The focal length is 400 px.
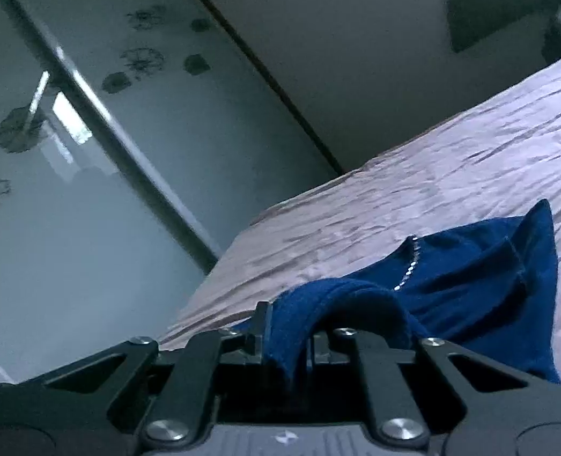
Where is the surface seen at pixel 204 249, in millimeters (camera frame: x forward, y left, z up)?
(1267, 243, -70)

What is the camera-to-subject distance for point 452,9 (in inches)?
47.01

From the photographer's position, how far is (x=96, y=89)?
3.741ft

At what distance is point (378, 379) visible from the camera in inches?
2.80

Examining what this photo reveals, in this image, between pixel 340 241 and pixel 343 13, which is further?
pixel 343 13

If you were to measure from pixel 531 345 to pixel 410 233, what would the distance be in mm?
253

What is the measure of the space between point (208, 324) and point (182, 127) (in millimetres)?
912

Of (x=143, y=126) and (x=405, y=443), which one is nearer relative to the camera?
(x=405, y=443)

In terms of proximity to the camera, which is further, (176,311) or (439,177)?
(176,311)

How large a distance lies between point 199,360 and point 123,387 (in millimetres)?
18

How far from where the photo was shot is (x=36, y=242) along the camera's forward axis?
0.906m

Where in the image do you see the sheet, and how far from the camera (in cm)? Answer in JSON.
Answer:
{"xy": [559, 160], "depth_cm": 33.5}

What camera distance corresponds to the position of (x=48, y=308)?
87.8 centimetres

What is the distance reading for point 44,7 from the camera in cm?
106.2

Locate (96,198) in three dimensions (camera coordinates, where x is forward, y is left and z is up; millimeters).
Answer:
(1065, 531, 82)

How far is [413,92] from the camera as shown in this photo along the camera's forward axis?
1.465 meters

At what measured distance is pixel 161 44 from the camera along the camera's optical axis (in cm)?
138.0

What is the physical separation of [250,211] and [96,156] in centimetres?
57.4
